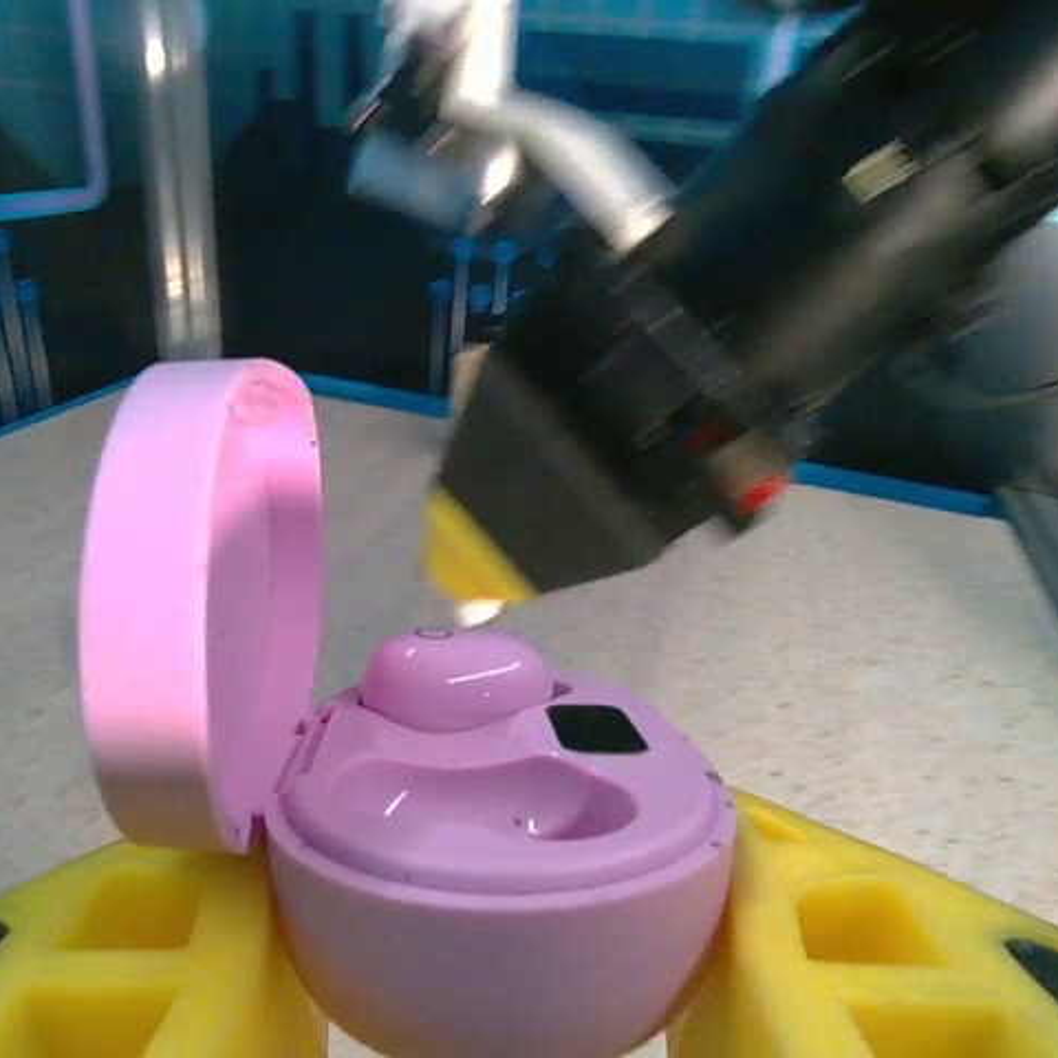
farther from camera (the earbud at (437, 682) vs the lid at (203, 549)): earbud
